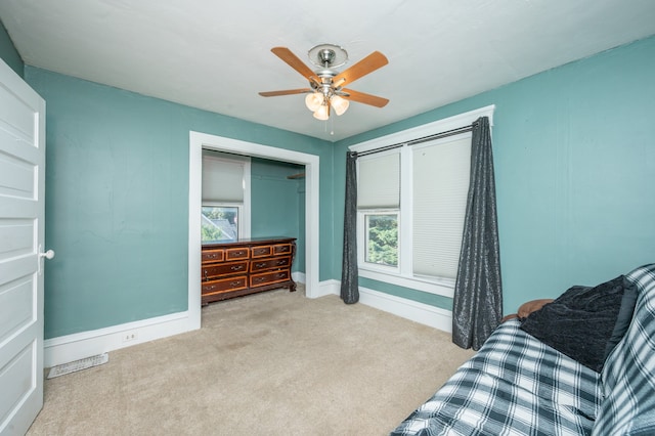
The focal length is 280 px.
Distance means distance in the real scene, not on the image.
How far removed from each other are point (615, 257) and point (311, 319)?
9.39 feet

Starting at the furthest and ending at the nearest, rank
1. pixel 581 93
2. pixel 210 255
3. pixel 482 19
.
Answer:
pixel 210 255 → pixel 581 93 → pixel 482 19

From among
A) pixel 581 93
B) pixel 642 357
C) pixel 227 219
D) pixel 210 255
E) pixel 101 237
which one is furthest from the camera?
pixel 227 219

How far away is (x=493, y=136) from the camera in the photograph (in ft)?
8.89

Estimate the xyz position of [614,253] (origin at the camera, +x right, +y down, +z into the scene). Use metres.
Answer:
(2.13, 0.26, 2.05)

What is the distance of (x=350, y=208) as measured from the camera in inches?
160

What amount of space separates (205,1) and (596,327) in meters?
2.80

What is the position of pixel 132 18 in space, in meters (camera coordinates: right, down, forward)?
(-1.25, -1.27, 1.77)

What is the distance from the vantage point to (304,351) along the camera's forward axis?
261cm

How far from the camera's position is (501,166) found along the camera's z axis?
2.66 meters

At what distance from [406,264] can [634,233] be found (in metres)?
2.00

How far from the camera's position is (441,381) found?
2.14 meters

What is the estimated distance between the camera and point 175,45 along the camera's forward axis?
6.68 ft

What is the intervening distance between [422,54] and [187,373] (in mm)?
3156

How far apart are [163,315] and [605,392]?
3.45 metres

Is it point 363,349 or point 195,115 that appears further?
point 195,115

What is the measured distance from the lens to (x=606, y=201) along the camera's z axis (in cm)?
209

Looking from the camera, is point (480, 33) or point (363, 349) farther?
point (363, 349)

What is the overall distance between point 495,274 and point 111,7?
3.54 metres

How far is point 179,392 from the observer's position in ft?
6.61

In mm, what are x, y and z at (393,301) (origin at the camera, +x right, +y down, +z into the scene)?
(868, 1097, 3631)

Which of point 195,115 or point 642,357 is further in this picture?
point 195,115

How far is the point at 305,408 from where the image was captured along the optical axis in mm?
1846
